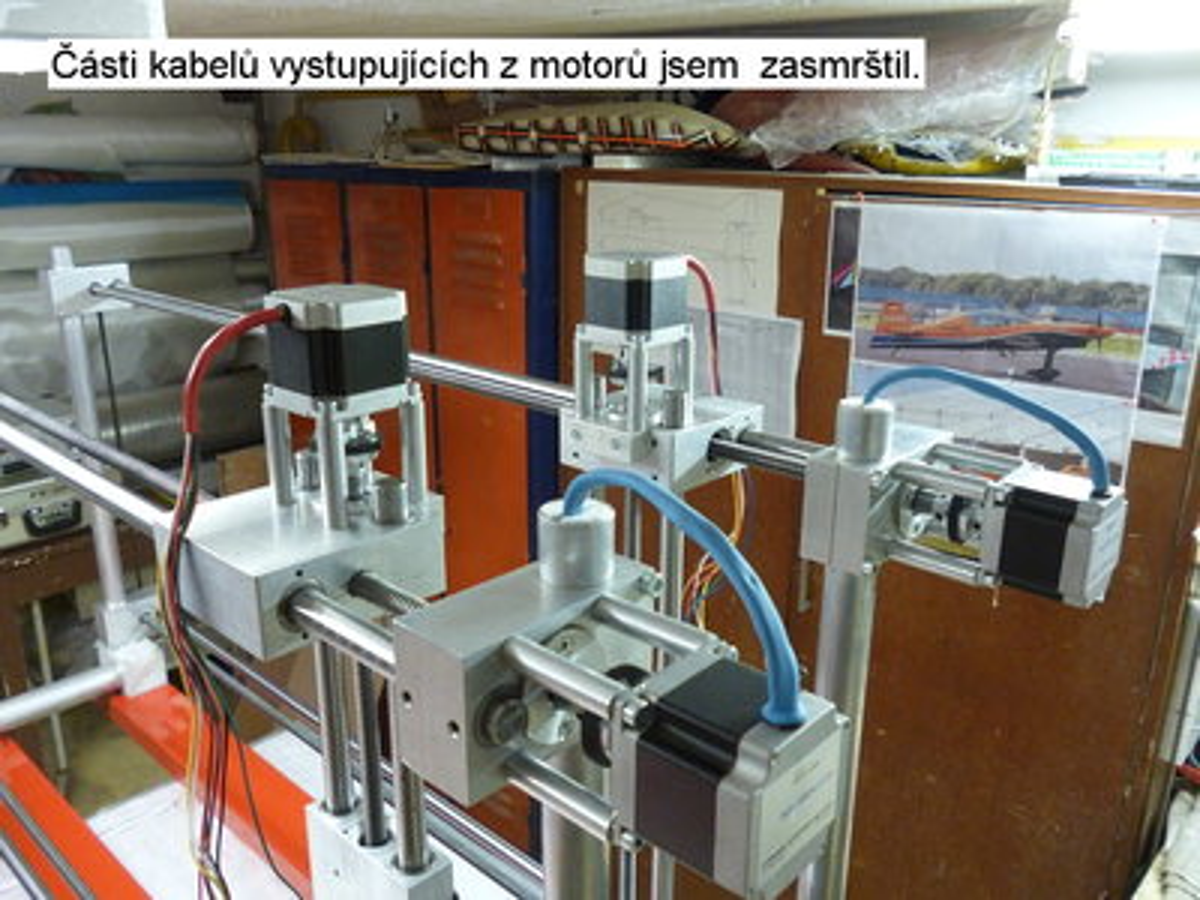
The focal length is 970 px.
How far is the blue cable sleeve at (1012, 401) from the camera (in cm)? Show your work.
Opposite edges: (871, 383), (1110, 482)
Physical span ≈ 13.6 cm
Span in the image = √((1110 - 871)² + (482 - 383)²) = 259 px
Depth = focal length × physical span / span in the image = 970 × 13.6 / 259 = 50.9 cm
